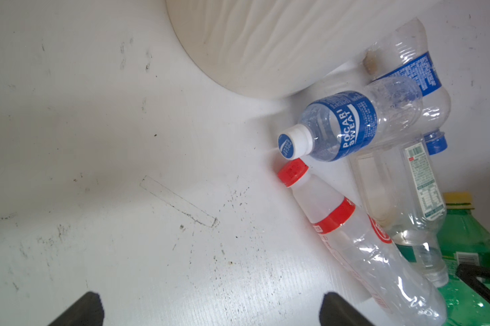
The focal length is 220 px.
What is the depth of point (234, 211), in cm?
24.1
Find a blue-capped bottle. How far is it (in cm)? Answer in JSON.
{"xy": [350, 120], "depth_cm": 21.1}
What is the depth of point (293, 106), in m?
0.27
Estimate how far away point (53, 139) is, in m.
0.21
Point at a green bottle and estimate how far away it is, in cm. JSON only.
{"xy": [468, 245], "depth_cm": 25.7}
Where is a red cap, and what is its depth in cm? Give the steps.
Location: (294, 169)
Edges: (282, 181), (303, 161)
Size in the image = sqrt((303 - 282)^2 + (181 - 161)^2) = 29 px
True size ≈ 2.9 cm
Distance = focal length * true size / size in the image = 220 * 2.9 / 29 = 22.0 cm
